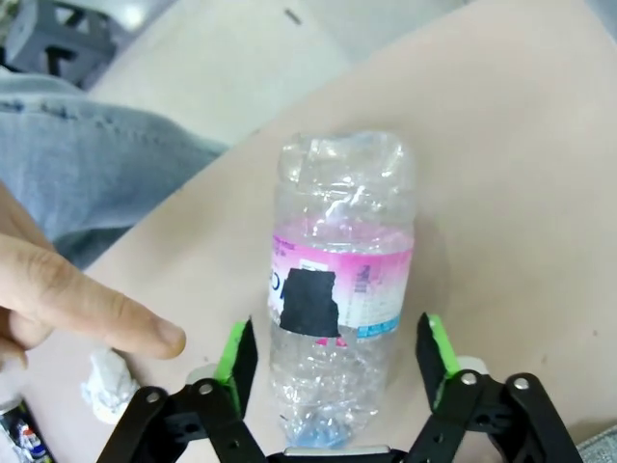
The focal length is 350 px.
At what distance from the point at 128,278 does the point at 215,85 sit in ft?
3.841

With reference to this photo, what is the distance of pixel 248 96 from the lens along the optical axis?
3.813 ft

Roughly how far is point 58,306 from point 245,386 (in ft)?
0.235

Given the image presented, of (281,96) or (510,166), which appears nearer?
(510,166)

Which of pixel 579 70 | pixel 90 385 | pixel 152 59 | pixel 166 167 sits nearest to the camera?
pixel 579 70

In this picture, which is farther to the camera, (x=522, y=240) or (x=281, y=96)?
(x=281, y=96)

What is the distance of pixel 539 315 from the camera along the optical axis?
14.6cm

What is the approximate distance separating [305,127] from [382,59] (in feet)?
0.174

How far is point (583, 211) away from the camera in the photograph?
135 mm

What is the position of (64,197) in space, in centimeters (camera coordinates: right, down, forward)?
(-27.1, -4.7, 33.0)

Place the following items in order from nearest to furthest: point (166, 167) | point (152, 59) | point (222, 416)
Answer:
point (222, 416) < point (166, 167) < point (152, 59)

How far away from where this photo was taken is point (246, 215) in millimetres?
185

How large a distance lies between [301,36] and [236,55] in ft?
0.829

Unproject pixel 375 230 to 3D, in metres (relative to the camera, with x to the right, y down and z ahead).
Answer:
(0.023, -0.003, 0.116)

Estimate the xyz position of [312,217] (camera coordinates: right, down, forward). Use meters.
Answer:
(0.002, -0.007, 0.117)

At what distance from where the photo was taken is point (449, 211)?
0.156 meters

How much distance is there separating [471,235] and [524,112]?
6.7 centimetres

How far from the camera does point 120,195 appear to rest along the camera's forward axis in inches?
16.43

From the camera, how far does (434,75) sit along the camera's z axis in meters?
0.152

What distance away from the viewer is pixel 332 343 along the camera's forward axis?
0.125 meters

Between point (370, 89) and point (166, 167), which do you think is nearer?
point (370, 89)

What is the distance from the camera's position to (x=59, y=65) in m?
1.238

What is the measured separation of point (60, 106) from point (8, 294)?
0.339 m
